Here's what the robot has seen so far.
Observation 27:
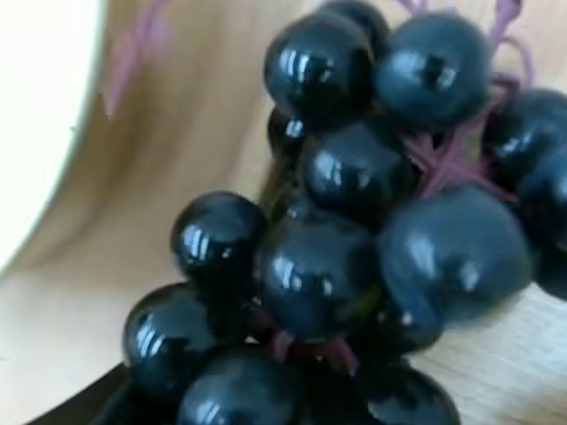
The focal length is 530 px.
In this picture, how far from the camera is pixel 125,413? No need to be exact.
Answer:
0.09m
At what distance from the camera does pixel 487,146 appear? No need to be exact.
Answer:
0.10m
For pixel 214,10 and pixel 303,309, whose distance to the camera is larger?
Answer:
Pixel 214,10
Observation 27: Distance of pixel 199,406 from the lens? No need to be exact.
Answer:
0.08m
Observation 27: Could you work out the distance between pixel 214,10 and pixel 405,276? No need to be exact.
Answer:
0.11m
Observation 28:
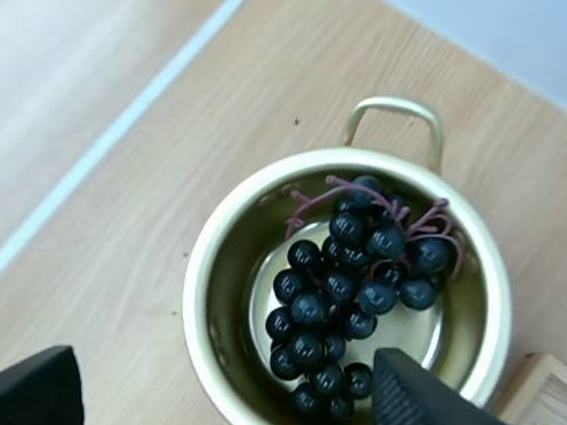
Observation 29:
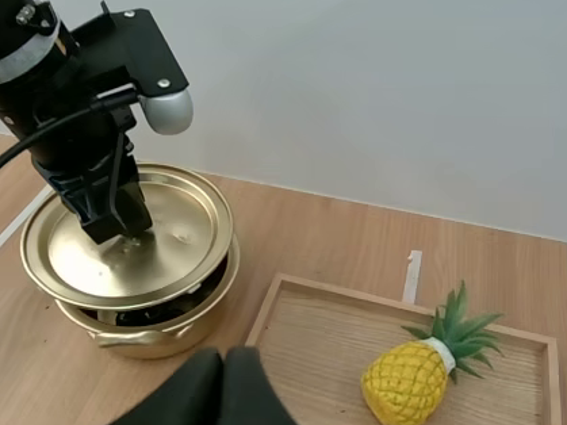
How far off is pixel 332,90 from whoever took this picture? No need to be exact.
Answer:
0.53m
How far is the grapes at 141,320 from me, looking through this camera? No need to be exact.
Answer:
0.42m
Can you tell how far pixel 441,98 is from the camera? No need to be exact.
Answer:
0.50m
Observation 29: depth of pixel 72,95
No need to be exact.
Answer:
0.32m
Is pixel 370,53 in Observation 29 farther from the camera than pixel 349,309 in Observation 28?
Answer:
Yes
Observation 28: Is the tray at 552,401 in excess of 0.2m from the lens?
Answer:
Yes
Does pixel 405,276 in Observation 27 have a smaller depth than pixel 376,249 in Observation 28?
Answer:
Yes
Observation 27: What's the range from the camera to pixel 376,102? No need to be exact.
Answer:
0.10m
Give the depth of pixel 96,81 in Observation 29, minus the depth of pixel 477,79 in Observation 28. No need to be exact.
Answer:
-0.05m
